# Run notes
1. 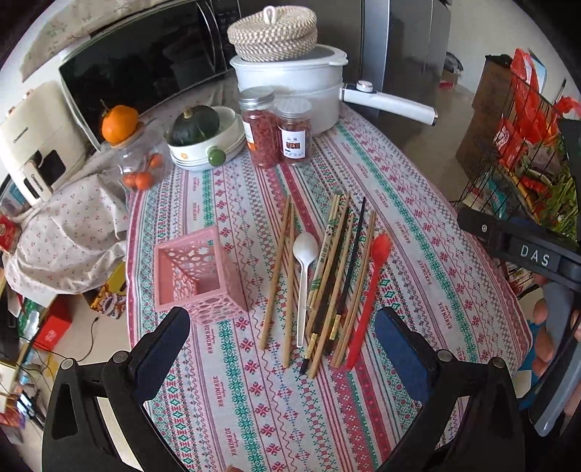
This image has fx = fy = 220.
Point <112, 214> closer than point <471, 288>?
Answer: No
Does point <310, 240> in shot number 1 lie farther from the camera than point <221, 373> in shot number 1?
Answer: Yes
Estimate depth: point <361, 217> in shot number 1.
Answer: 325 millimetres
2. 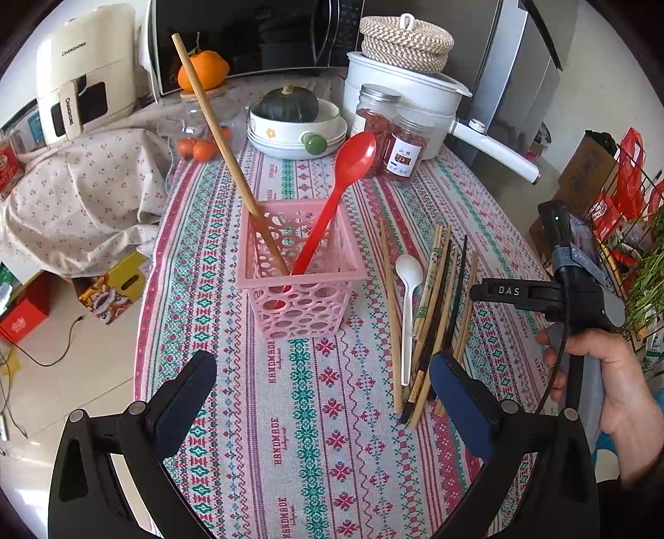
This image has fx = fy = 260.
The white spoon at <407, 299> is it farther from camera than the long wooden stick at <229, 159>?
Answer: Yes
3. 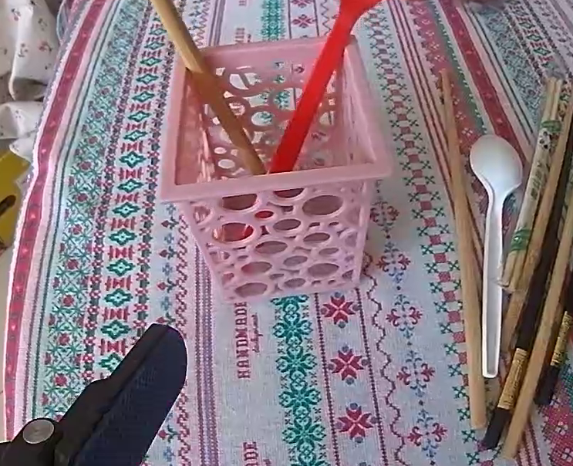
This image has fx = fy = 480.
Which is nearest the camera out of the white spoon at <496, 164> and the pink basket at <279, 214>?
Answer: The pink basket
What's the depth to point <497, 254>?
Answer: 235 millimetres
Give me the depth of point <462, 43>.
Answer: 328 millimetres
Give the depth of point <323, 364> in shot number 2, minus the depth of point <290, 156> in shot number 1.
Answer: -155 millimetres
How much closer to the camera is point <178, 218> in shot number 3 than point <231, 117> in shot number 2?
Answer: 96 millimetres
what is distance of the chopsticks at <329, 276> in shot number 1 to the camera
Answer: 286 millimetres
